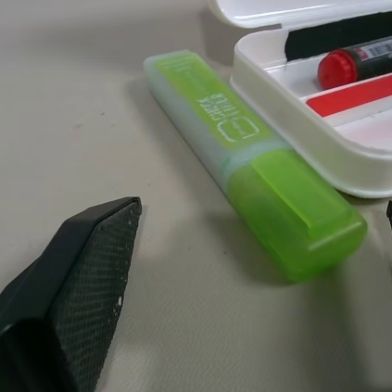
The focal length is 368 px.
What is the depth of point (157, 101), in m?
0.155
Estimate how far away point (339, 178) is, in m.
0.111
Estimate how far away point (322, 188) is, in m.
0.102
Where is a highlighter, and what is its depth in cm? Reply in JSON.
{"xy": [252, 177], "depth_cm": 10.6}
